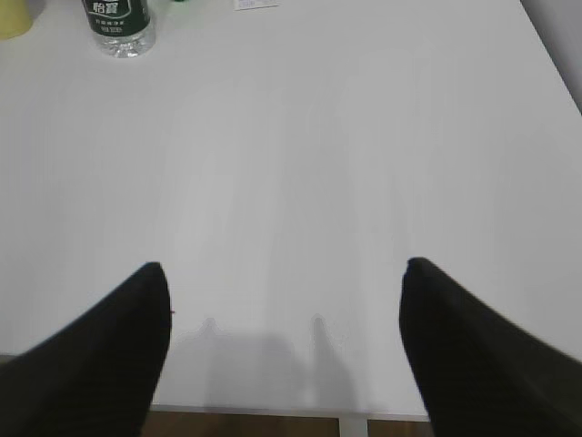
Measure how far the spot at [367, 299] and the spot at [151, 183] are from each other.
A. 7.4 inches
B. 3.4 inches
A
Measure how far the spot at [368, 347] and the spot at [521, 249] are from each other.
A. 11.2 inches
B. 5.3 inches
B
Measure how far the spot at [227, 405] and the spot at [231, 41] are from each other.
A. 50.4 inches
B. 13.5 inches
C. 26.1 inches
B
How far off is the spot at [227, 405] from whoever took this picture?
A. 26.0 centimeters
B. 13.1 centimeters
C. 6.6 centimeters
A
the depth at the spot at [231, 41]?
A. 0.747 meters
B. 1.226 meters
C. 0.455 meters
C
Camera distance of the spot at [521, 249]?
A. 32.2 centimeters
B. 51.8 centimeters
A
